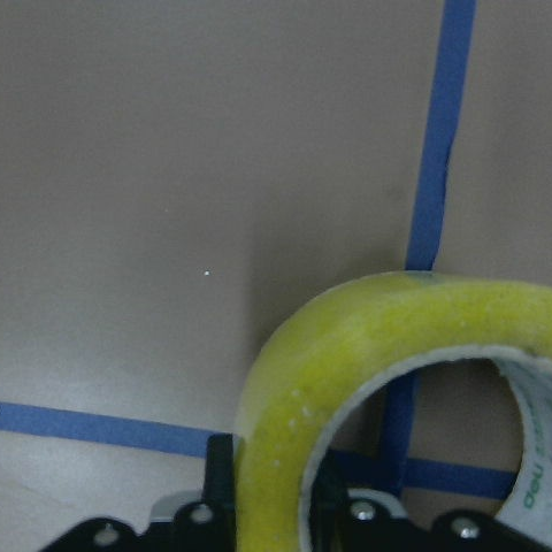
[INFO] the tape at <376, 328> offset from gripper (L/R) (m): right by 0.02
